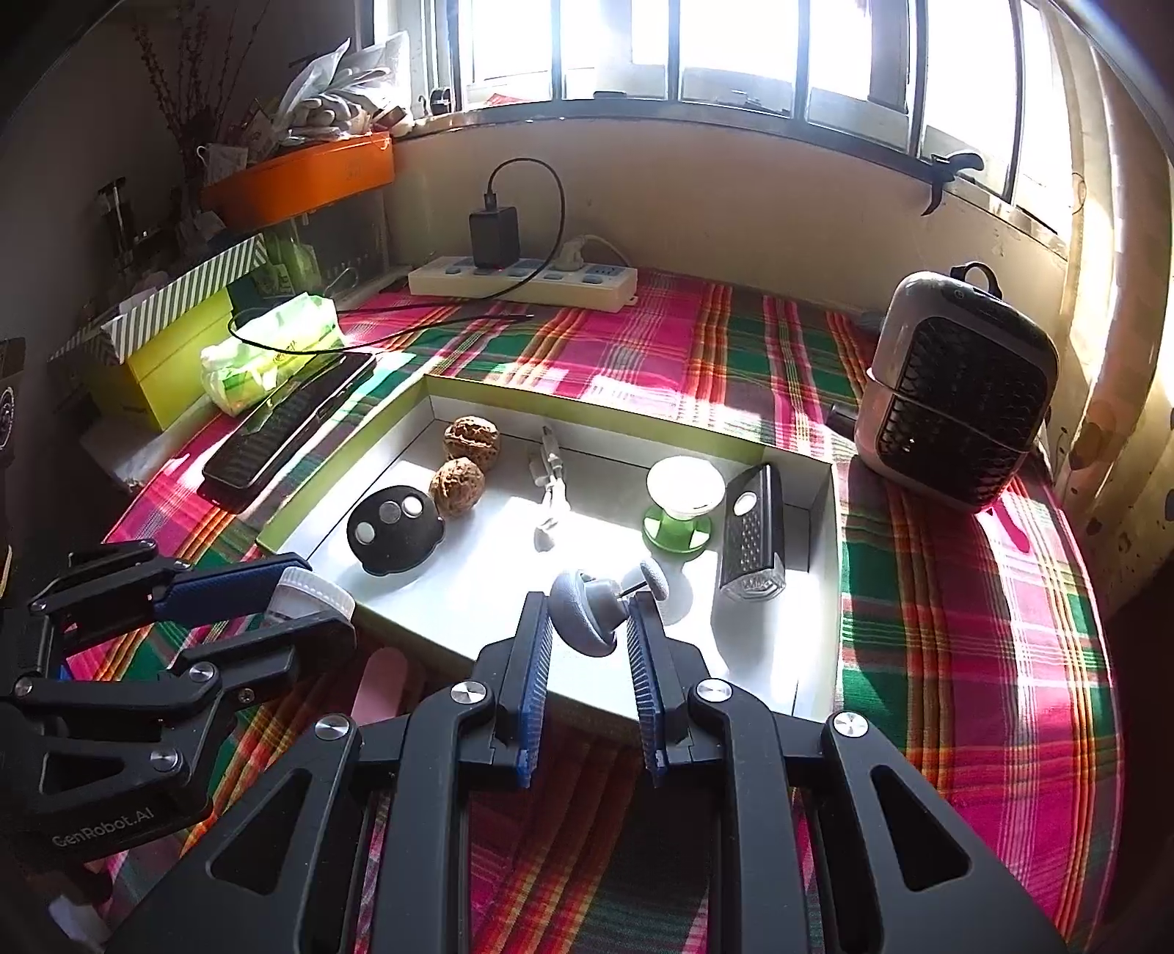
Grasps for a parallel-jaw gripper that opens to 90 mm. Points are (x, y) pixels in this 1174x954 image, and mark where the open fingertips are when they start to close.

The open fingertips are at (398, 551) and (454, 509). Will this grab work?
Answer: No

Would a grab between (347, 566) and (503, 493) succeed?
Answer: Yes

